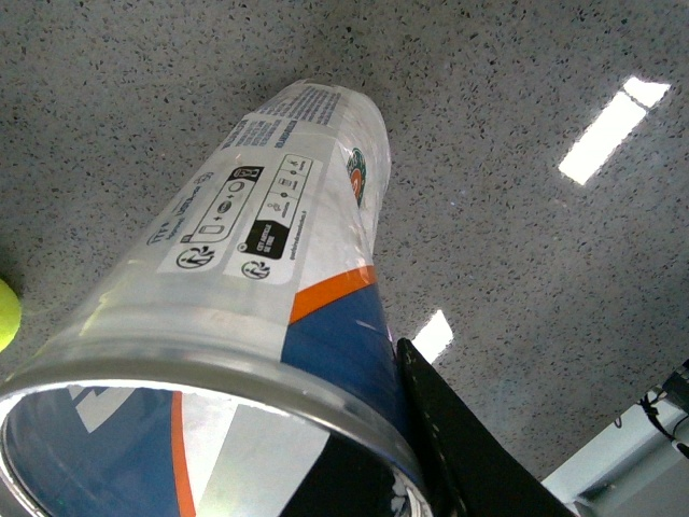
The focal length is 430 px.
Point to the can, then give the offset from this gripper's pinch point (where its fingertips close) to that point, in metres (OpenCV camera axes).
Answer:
(269, 248), offset (-0.022, -0.024, -0.024)

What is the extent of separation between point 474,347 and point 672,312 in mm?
133

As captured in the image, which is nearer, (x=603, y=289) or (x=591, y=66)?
(x=591, y=66)

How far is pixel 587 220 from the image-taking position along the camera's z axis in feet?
0.85

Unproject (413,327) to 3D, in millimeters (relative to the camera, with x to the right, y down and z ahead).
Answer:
(48, 43, 294)

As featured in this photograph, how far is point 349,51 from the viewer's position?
22.4 cm

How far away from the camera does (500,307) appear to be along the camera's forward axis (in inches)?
11.27

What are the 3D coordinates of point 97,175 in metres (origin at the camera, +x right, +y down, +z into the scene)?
(-0.148, -0.054, 0.255)

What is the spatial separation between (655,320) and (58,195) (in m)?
0.39

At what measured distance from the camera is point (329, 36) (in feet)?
0.73

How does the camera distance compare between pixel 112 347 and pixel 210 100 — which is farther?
pixel 210 100

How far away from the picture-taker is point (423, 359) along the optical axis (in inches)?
3.41

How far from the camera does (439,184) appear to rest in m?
0.25

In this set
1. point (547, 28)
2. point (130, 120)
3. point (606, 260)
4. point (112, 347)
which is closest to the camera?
point (112, 347)

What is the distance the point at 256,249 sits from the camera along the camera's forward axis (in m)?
0.08

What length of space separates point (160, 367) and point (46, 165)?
0.26 meters

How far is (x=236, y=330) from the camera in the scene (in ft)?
0.21

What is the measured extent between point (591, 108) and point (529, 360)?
0.552 feet
